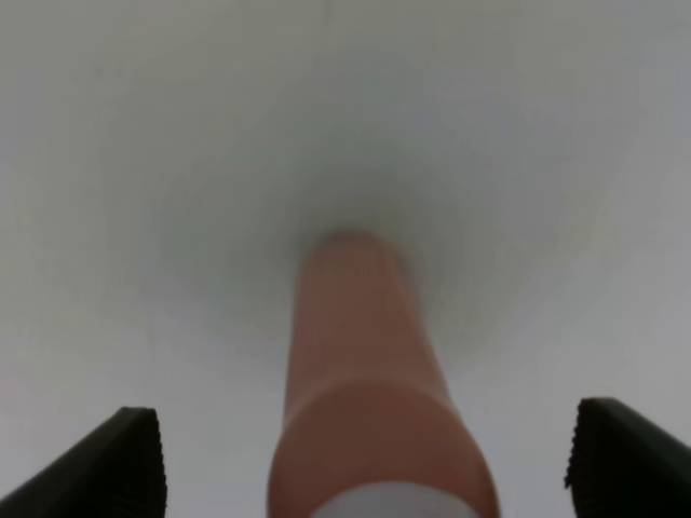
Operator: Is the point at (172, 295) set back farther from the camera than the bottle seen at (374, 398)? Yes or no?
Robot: yes
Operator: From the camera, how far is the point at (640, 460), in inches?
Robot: roughly 3.8 inches
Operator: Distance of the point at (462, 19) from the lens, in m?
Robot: roughly 0.149 metres
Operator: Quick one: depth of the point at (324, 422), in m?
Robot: roughly 0.090 metres
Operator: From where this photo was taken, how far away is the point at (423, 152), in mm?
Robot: roughly 159 millimetres
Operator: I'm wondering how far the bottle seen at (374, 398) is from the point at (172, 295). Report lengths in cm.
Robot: roughly 8.9 centimetres
